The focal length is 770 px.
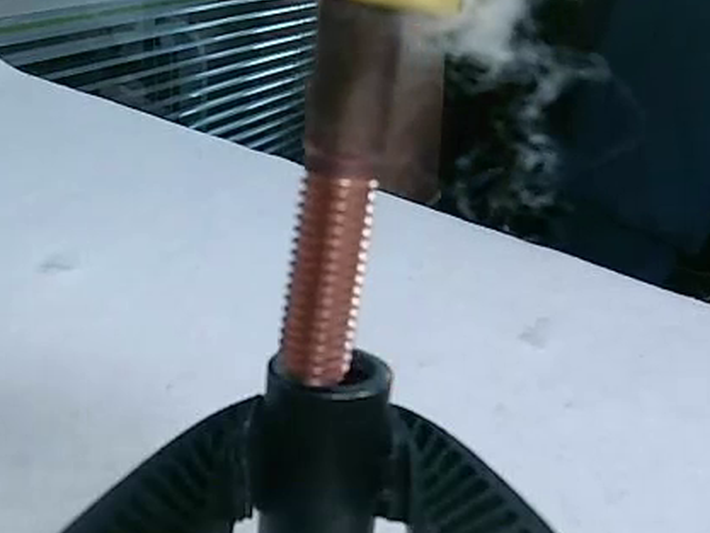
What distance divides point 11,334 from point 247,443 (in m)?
0.264

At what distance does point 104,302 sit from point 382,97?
30.3cm

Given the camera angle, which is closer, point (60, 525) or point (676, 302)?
point (60, 525)

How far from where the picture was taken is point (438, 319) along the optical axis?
1.262ft

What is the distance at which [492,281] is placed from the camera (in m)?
0.422

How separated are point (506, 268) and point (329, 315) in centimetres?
34.1

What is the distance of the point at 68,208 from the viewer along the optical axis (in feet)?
1.466

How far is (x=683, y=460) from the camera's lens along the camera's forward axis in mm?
313

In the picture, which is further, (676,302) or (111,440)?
(676,302)

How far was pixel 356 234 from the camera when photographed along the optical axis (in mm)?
103

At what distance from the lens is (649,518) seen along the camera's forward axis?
284 mm

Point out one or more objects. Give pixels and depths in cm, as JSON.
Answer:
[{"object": "short black sleeve", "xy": [319, 511], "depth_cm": 11.3}]

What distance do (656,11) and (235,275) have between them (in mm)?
281

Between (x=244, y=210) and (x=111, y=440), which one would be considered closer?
(x=111, y=440)

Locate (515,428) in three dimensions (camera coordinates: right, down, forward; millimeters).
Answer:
(67, 68, 320)

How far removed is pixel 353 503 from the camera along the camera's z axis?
11.4cm

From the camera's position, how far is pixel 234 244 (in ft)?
1.415

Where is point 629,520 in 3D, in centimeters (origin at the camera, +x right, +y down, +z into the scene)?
(10.1, 9.4, 28.3)
